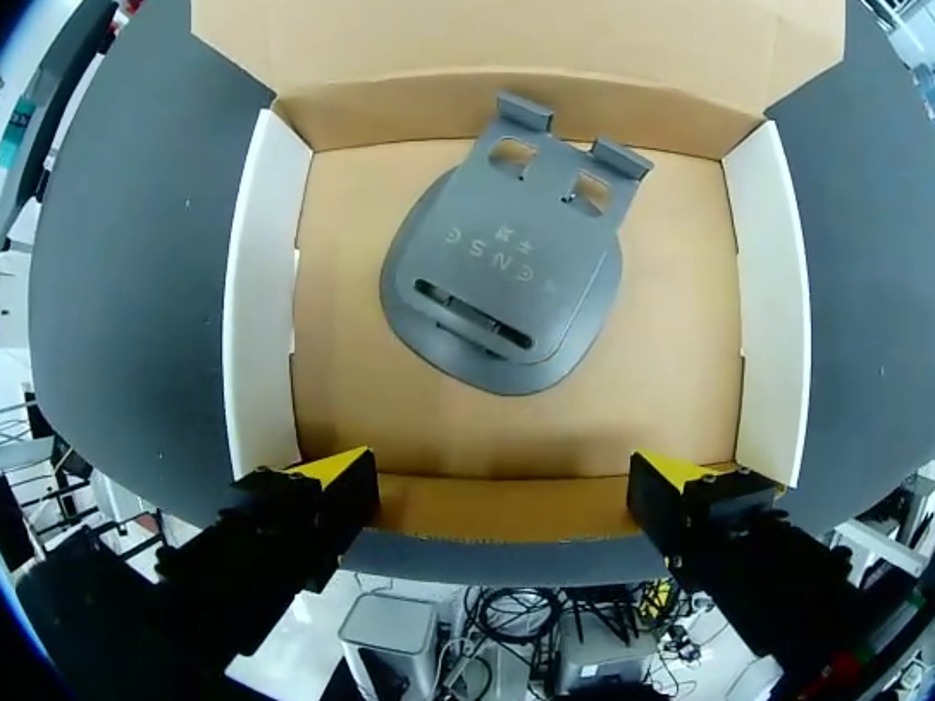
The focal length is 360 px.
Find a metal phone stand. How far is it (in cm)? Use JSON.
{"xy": [496, 276], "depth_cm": 11.0}
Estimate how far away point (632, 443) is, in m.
0.128
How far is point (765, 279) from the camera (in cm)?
11.1
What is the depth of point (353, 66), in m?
0.094
